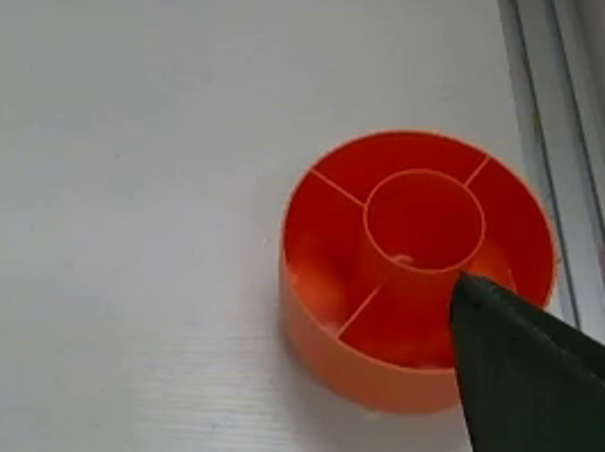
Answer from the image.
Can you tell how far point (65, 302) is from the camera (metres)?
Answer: 0.568 meters.
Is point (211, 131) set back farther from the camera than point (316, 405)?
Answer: Yep
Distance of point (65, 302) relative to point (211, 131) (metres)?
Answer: I'd say 0.162 meters.
